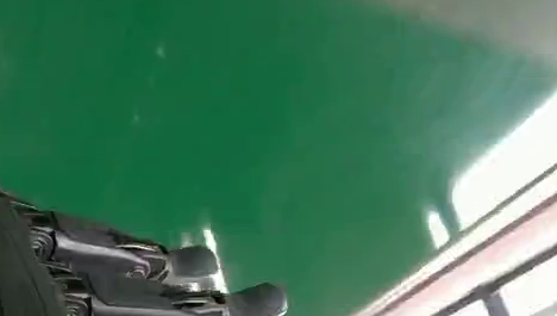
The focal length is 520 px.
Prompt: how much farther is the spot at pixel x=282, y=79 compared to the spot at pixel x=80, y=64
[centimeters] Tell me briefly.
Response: Approximately 4.4 cm.

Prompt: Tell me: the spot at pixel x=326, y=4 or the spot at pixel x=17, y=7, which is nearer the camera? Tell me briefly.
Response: The spot at pixel x=17, y=7, it seems.

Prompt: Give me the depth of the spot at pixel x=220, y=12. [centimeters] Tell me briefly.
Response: Approximately 27.3 cm.

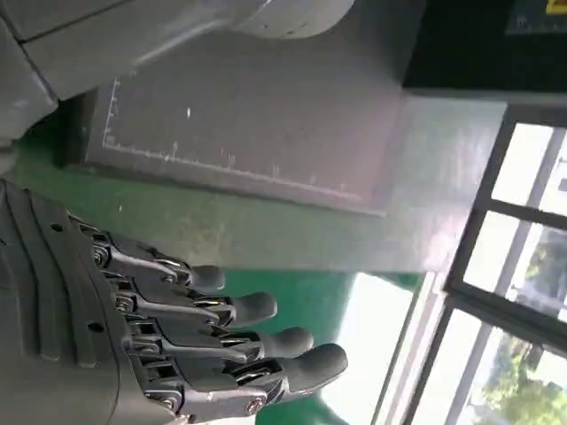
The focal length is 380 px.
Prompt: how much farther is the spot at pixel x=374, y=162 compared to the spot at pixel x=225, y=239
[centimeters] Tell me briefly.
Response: Approximately 8.4 cm.

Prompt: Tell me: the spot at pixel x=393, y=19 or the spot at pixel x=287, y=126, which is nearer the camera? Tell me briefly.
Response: The spot at pixel x=287, y=126, it seems.

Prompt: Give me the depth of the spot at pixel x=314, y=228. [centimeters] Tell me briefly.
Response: Approximately 38.2 cm.

